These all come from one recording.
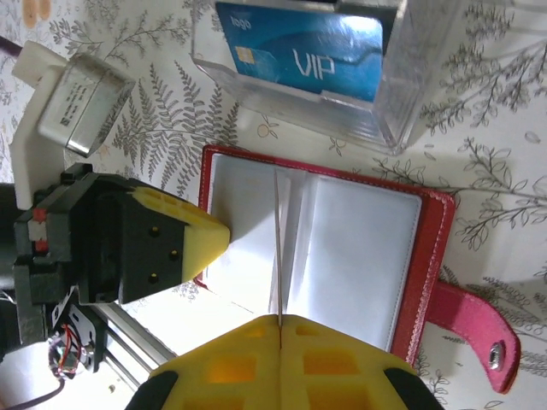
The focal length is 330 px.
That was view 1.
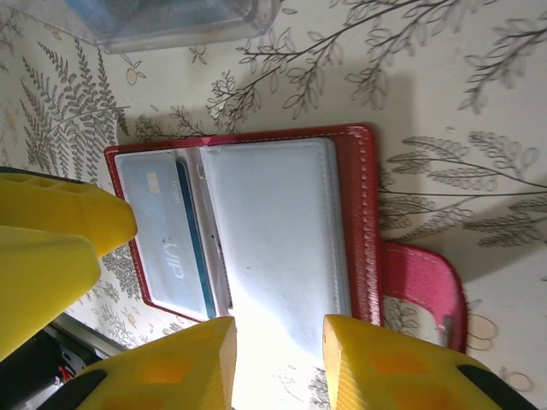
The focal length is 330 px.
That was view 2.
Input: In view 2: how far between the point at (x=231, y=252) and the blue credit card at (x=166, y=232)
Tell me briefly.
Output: I get 4.7 cm.
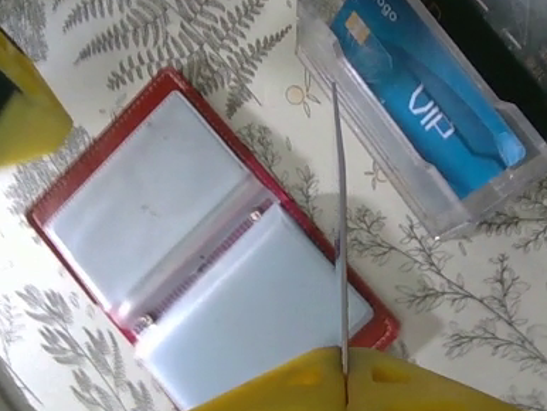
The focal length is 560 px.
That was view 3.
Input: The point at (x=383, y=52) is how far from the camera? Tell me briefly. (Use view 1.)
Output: It's roughly 12.0 cm from the lens.
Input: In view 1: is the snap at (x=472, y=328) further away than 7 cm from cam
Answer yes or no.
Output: Yes
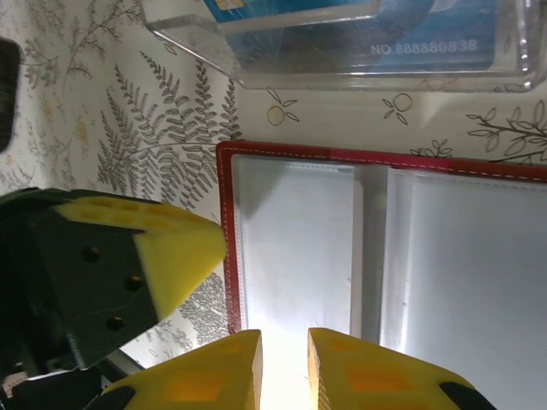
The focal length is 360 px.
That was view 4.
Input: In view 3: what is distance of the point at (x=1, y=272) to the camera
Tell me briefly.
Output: Somewhere near 30.0 cm.
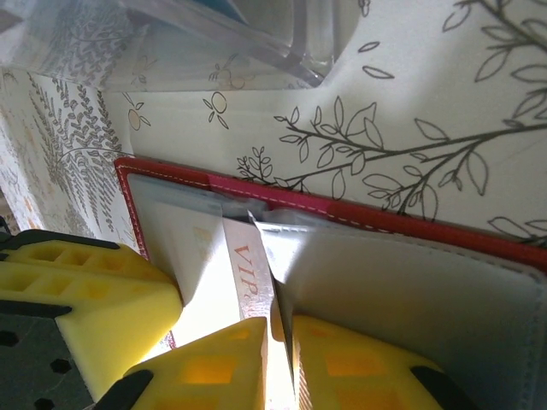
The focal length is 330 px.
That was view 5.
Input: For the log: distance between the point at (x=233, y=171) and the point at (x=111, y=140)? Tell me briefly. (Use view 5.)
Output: Around 8.1 cm.
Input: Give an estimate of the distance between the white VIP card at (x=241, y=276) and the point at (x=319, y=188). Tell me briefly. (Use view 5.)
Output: 4.1 cm or so.
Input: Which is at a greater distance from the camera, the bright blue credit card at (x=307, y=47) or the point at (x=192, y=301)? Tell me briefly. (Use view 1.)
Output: The point at (x=192, y=301) is deeper.
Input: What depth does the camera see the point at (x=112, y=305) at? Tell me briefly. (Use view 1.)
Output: The point at (x=112, y=305) sits about 34.8 cm away.
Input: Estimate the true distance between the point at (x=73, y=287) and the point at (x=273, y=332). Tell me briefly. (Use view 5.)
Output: Approximately 7.1 cm.
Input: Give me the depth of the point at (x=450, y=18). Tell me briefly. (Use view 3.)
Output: The depth is 18.4 cm.
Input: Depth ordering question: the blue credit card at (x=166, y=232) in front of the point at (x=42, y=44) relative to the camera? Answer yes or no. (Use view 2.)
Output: Yes
